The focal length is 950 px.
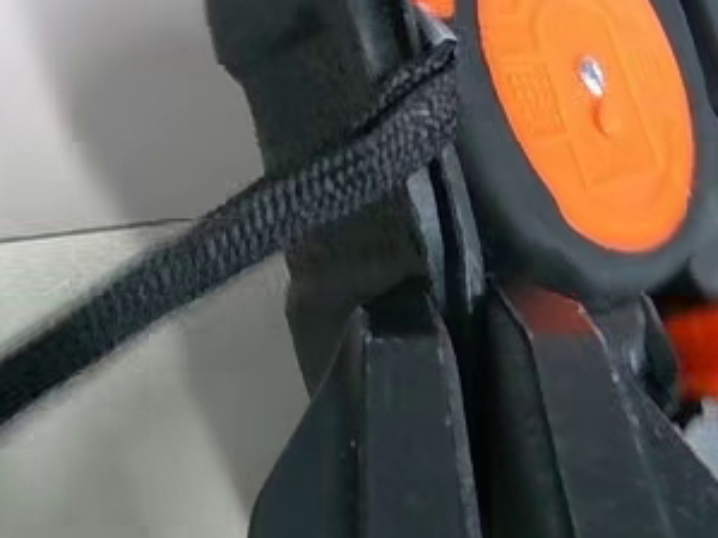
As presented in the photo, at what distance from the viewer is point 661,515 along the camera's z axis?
0.064 metres

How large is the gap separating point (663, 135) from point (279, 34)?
0.057m

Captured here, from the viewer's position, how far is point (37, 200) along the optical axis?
15.1 centimetres

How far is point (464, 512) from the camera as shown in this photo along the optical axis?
0.209 ft

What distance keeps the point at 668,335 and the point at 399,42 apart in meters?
0.065

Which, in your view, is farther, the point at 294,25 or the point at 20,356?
the point at 294,25

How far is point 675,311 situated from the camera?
0.140 metres

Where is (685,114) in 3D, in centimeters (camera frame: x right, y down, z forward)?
(4.7, -2.3, 13.6)

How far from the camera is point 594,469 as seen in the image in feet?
0.216

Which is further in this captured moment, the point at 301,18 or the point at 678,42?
the point at 678,42

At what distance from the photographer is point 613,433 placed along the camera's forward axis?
69mm

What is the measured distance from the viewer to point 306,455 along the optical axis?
71mm

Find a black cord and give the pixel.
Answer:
[92, 327]

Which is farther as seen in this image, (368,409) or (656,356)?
(656,356)

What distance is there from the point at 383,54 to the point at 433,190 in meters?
0.016

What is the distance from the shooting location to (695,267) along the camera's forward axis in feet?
0.442

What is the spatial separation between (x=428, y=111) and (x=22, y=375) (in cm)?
4.6

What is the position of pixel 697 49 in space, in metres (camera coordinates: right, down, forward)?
(0.055, -0.036, 0.153)
